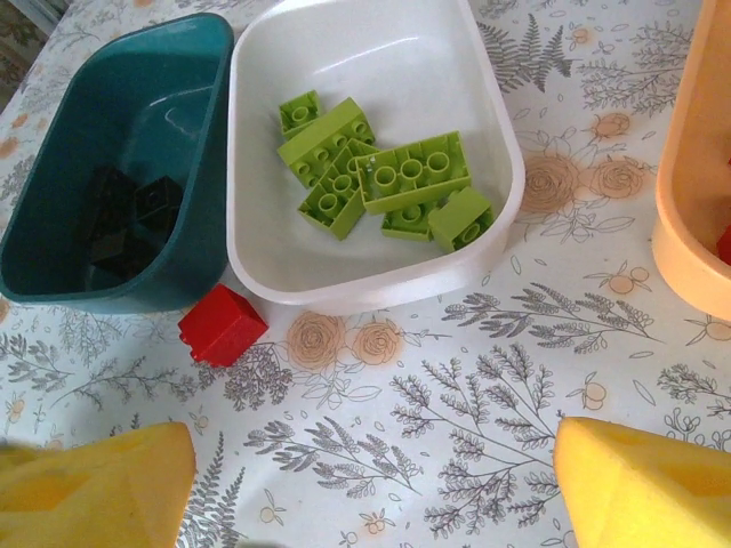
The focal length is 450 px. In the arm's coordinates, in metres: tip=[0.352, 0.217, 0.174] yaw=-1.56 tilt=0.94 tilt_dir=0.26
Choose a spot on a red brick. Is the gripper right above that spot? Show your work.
Red brick: at (222, 324)
Spot straight below the gripper: (472, 472)
Offset right in the picture ~ -0.137 m
Offset up in the picture ~ 0.085 m
Picture right, in the arm's axes = (cos(yaw), sin(yaw)) = (cos(-1.56), sin(-1.56)) = (0.011, -1.000)
Picture up, in the arm's axes = (-sin(yaw), cos(yaw)) = (1.000, 0.011)
Move = offset right * picture right + offset up * picture up = -0.137 * (0.011, -1.000) + 0.085 * (1.000, 0.011) = (0.083, 0.138) m
Target = tip + move = (0.352, 0.217) + (0.083, 0.138) = (0.435, 0.355) m
Length of the move = sqrt(0.083**2 + 0.138**2) = 0.161 m
Lined up (within 0.02 m)? 0.161 >= 0.02, so no
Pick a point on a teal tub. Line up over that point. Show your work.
Teal tub: at (63, 280)
Spot straight below the gripper: (472, 472)
Offset right in the picture ~ -0.298 m
Offset up in the picture ~ 0.145 m
Picture right, in the arm's axes = (cos(yaw), sin(yaw)) = (cos(-1.56), sin(-1.56)) = (0.011, -1.000)
Picture up, in the arm's axes = (-sin(yaw), cos(yaw)) = (1.000, 0.011)
Move = offset right * picture right + offset up * picture up = -0.298 * (0.011, -1.000) + 0.145 * (1.000, 0.011) = (0.142, 0.300) m
Target = tip + move = (0.352, 0.217) + (0.142, 0.300) = (0.494, 0.517) m
Length of the move = sqrt(0.142**2 + 0.300**2) = 0.332 m
Already lined up (within 0.02 m)? 0.332 >= 0.02, so no
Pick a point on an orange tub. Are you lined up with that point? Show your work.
Orange tub: at (698, 217)
Spot straight below the gripper: (472, 472)
Offset right in the picture ~ 0.135 m
Offset up in the picture ~ 0.121 m
Picture right, in the arm's axes = (cos(yaw), sin(yaw)) = (cos(-1.56), sin(-1.56)) = (0.011, -1.000)
Picture up, in the arm's axes = (-sin(yaw), cos(yaw)) = (1.000, 0.011)
Move = offset right * picture right + offset up * picture up = 0.135 * (0.011, -1.000) + 0.121 * (1.000, 0.011) = (0.122, -0.134) m
Target = tip + move = (0.352, 0.217) + (0.122, -0.134) = (0.474, 0.083) m
Length of the move = sqrt(0.122**2 + (-0.134)**2) = 0.181 m
Lined up (within 0.02 m)? 0.181 >= 0.02, so no
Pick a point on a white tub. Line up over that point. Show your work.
White tub: at (388, 57)
Spot straight below the gripper: (472, 472)
Offset right in the picture ~ -0.028 m
Offset up in the picture ~ 0.302 m
Picture right, in the arm's axes = (cos(yaw), sin(yaw)) = (cos(-1.56), sin(-1.56)) = (0.011, -1.000)
Picture up, in the arm's axes = (-sin(yaw), cos(yaw)) = (1.000, 0.011)
Move = offset right * picture right + offset up * picture up = -0.028 * (0.011, -1.000) + 0.302 * (1.000, 0.011) = (0.302, 0.031) m
Target = tip + move = (0.352, 0.217) + (0.302, 0.031) = (0.654, 0.248) m
Length of the move = sqrt(0.302**2 + 0.031**2) = 0.304 m
Already lined up (within 0.02 m)? 0.304 >= 0.02, so no
